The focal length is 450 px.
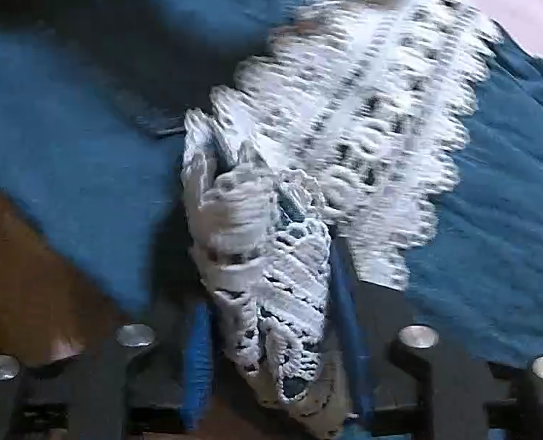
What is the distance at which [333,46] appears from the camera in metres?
0.157

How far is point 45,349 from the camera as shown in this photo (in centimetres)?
13.4

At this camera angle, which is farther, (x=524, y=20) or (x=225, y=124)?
(x=524, y=20)

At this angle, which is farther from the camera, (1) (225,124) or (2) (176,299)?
(1) (225,124)

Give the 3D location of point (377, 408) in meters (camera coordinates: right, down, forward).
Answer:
(0.017, 0.032, 0.069)

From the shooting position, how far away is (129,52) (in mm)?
147

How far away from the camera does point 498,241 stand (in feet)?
0.464

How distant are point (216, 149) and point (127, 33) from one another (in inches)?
2.55

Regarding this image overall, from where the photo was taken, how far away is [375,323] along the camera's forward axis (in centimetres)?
8.9

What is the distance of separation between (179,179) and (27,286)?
0.067 meters

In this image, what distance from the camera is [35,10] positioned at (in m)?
0.139

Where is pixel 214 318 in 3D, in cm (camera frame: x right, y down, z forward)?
(-1.4, 2.5, 10.9)

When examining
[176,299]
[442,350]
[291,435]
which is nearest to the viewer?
[442,350]

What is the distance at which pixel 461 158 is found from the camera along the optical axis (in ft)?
0.499

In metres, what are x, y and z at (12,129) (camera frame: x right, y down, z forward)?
(-0.084, -0.026, 0.126)

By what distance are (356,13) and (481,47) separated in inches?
2.33

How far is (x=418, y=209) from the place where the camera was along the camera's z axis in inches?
5.46

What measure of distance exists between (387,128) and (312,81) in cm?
3.1

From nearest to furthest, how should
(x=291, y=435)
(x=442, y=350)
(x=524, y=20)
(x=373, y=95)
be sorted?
1. (x=442, y=350)
2. (x=291, y=435)
3. (x=373, y=95)
4. (x=524, y=20)

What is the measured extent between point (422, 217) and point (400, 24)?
0.087 m

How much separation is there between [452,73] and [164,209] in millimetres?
124

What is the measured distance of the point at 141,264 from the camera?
0.122 meters
